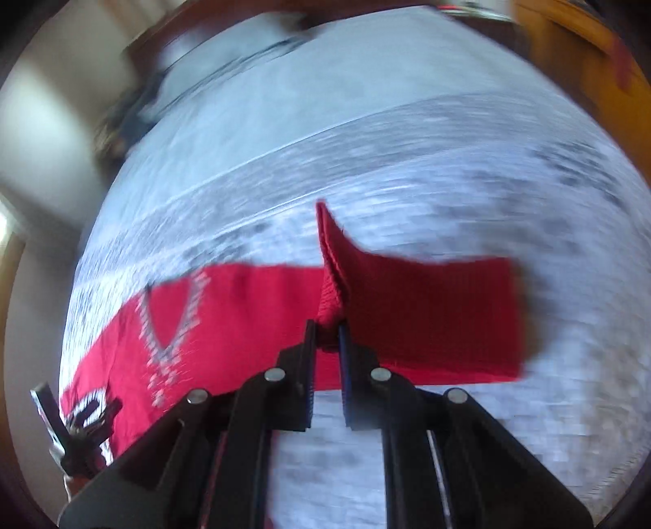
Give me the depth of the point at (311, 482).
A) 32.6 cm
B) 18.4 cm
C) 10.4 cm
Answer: B
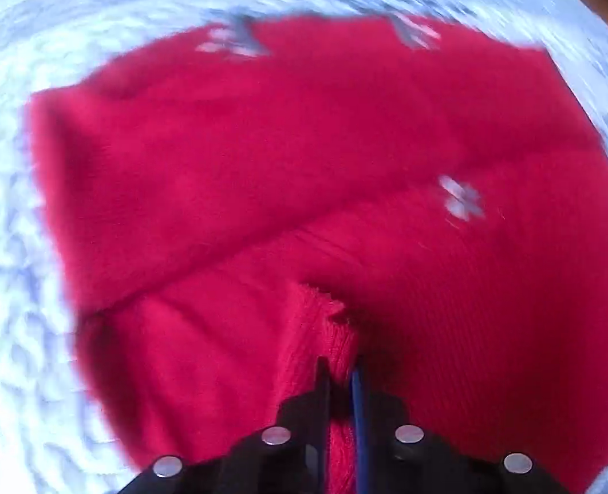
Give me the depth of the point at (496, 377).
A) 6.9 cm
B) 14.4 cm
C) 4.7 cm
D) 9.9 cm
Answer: B
